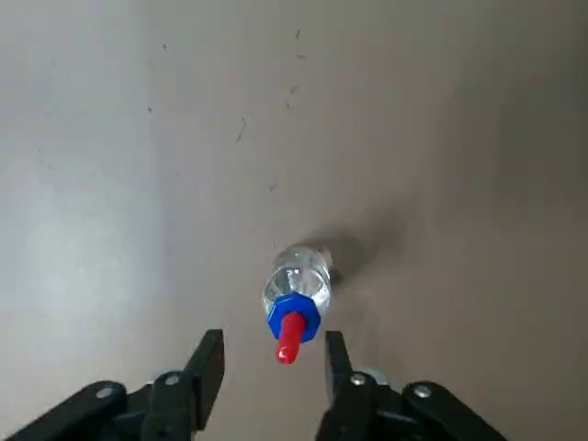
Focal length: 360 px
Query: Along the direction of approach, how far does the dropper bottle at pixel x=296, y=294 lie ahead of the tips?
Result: Approx. 3.6 inches.
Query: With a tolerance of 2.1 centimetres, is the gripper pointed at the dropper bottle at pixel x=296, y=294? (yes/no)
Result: Yes.
